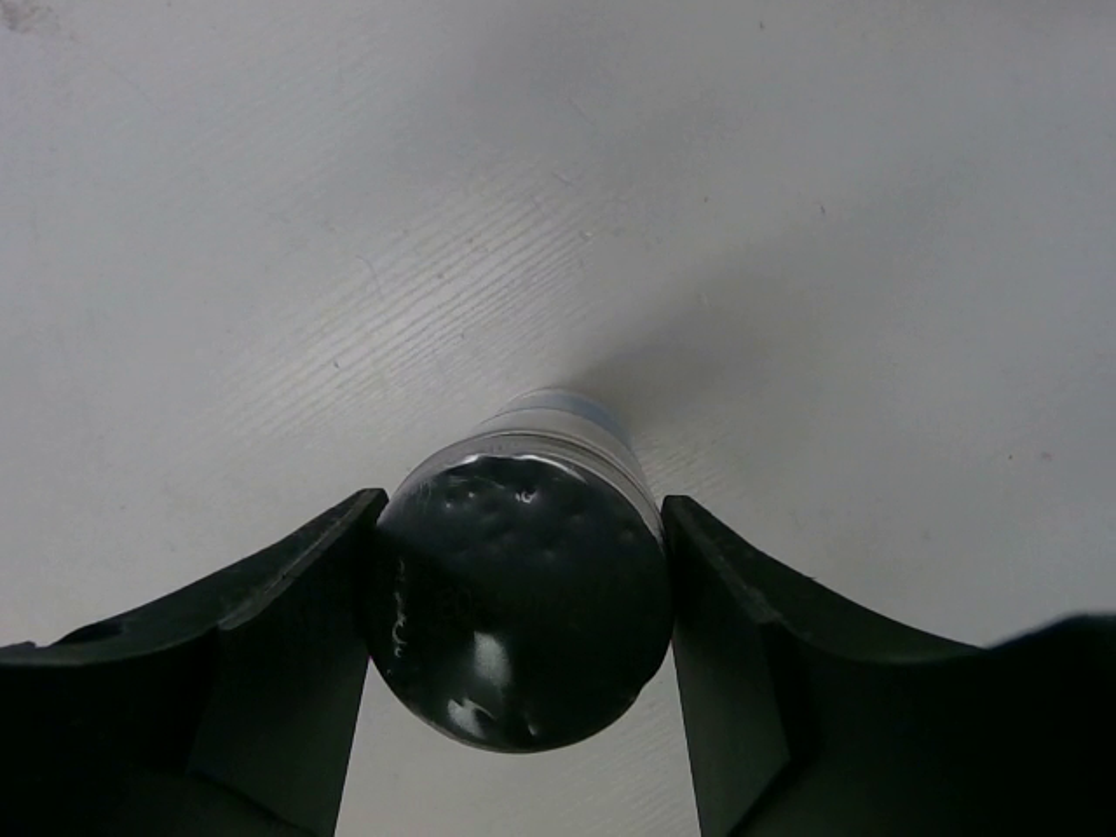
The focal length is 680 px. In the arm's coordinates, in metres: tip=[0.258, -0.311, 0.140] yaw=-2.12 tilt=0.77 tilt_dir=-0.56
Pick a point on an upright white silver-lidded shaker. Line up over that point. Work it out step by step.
Upright white silver-lidded shaker: at (523, 611)
Going straight down, the gripper lands at: (526, 507)
Gap right in the image ≈ 0.000 m
Gap up in the image ≈ -0.010 m
Image right, in the arm's axes = (cos(yaw), sin(yaw)) = (cos(-2.12), sin(-2.12)) = (-0.522, -0.853)
Image up, in the arm's axes = (-sin(yaw), cos(yaw)) = (0.853, -0.522)
Move = gap right * image right + gap up * image up = 0.000 * (-0.522, -0.853) + (-0.010) * (0.853, -0.522) = (-0.009, 0.005) m
Goal = tip + move = (0.258, -0.311) + (-0.009, 0.005) = (0.249, -0.306) m
Length of the move = sqrt((-0.009)^2 + 0.005^2) = 0.010 m
Lined up already (within 0.02 m)? 0.010 < 0.02, so yes
